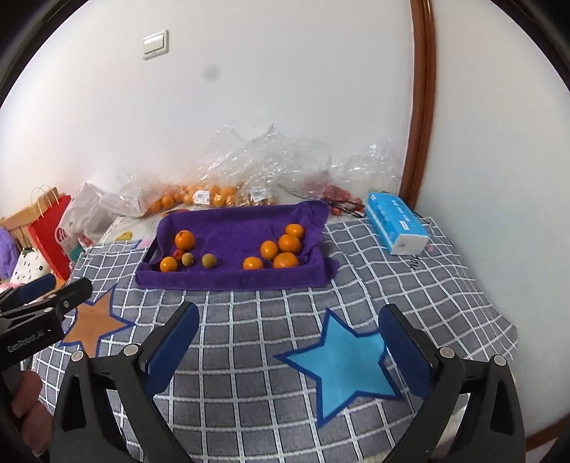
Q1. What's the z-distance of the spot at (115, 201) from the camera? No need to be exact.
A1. 40 cm.

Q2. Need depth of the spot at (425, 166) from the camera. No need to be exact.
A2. 57 cm.

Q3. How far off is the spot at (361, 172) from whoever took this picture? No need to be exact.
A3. 56 cm.

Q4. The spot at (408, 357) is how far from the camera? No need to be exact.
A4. 7 cm.

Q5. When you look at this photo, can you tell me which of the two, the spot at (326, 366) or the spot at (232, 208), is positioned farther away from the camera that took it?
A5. The spot at (232, 208).

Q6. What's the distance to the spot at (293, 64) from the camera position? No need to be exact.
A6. 45 cm.

